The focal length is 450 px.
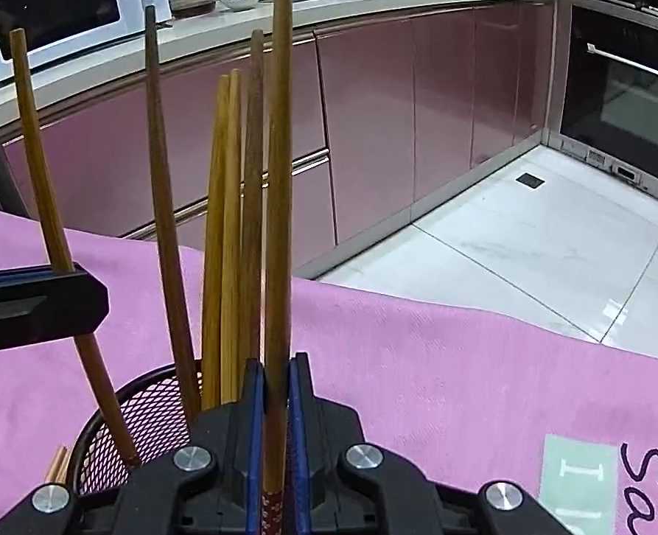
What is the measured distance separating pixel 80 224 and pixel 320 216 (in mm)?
627

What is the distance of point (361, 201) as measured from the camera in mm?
1278

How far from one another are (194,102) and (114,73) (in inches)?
6.95

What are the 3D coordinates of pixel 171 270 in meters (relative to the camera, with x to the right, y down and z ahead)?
(-0.050, 0.001, 0.137)

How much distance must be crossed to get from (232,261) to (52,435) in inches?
7.17

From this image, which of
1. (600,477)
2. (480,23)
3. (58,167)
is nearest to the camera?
(600,477)

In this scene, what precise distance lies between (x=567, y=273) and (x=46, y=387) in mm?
1413

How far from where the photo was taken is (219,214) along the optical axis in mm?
142

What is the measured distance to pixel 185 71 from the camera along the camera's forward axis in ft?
2.50

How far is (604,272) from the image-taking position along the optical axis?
1285 mm

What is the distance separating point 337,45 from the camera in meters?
0.96

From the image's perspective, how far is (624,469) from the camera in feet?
0.60

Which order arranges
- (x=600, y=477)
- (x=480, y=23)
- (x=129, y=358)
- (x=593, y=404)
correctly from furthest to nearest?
(x=480, y=23), (x=129, y=358), (x=593, y=404), (x=600, y=477)

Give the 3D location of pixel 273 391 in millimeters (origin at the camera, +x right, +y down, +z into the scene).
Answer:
(-14, 32, 112)

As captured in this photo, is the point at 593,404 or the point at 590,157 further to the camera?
the point at 590,157

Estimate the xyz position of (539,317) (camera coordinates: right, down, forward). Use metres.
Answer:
(0.592, 0.138, 1.173)

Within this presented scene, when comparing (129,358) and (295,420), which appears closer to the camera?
(295,420)

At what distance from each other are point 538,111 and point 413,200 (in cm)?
90.8

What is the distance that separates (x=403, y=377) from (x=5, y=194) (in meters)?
0.74

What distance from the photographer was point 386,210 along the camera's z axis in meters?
1.38

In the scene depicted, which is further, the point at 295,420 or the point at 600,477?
the point at 600,477

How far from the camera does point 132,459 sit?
0.433 feet

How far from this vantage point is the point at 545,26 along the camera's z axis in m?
1.56
